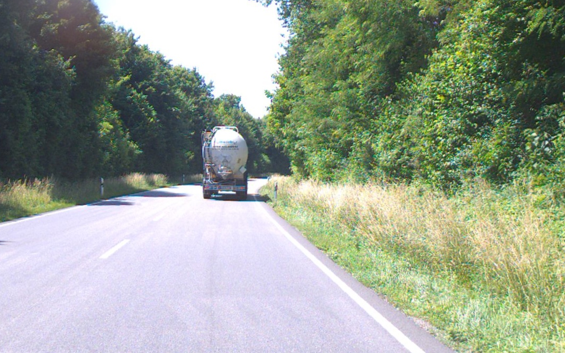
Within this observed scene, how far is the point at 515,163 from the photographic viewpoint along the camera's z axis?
18.5m

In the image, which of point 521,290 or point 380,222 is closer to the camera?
point 521,290

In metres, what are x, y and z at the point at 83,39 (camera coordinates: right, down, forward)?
(-12.66, -8.28, 53.54)

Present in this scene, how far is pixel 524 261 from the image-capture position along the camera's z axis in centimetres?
982

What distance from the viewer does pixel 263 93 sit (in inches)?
2577

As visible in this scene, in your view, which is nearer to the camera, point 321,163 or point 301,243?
point 301,243

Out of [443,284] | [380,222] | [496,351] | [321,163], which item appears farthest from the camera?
[321,163]

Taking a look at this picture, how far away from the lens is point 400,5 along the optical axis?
27.2m

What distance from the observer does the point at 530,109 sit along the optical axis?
19289 millimetres

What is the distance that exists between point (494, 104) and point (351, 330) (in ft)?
42.5

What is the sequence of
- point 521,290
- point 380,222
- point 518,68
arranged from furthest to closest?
1. point 518,68
2. point 380,222
3. point 521,290

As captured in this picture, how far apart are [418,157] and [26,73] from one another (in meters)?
24.1

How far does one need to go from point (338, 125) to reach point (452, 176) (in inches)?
880

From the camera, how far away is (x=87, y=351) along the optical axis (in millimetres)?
7179

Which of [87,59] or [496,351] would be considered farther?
[87,59]

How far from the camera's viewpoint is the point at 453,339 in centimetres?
830

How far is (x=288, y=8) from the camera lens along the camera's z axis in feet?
152

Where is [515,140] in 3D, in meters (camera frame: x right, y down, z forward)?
(4.99, -0.73, 18.73)

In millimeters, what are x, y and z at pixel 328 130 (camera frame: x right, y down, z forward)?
(2345, -2216, 43771)

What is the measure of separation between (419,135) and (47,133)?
93.8ft

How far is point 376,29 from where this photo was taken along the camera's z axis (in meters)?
34.3

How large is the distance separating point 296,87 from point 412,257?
45.7 m

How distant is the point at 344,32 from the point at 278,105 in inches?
1228
